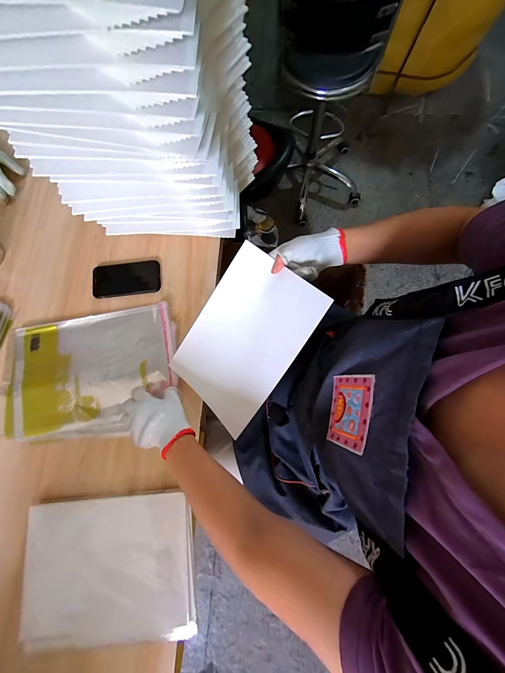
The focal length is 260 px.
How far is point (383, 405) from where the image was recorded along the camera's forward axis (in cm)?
25.2

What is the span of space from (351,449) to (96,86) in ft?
1.57

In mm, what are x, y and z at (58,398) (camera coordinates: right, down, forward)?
(-396, 126, 537)

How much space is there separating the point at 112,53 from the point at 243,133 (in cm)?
30.8

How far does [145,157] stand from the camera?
37.4 centimetres

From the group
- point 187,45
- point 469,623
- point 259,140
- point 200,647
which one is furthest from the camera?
point 200,647

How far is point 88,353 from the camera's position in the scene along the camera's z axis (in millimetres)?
556

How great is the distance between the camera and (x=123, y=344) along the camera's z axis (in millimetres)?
566

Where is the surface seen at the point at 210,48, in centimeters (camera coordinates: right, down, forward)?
(-5.3, -36.4, 33.3)

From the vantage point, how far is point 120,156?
37.7cm

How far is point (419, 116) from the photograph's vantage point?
1691 mm

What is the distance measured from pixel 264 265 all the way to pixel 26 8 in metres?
0.37

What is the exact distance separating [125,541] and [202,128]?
687mm

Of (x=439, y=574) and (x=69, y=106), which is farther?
(x=69, y=106)

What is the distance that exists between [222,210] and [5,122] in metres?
0.31

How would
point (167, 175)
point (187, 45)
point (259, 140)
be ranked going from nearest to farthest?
1. point (187, 45)
2. point (167, 175)
3. point (259, 140)

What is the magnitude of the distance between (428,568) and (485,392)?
0.393 ft

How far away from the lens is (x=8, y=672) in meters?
0.47

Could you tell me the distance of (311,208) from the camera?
1.50m

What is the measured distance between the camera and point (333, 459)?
0.977 ft

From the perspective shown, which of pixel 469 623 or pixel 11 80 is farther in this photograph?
pixel 11 80

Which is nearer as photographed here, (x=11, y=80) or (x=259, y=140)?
(x=11, y=80)

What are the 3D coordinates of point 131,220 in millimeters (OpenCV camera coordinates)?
(-243, -234, 531)
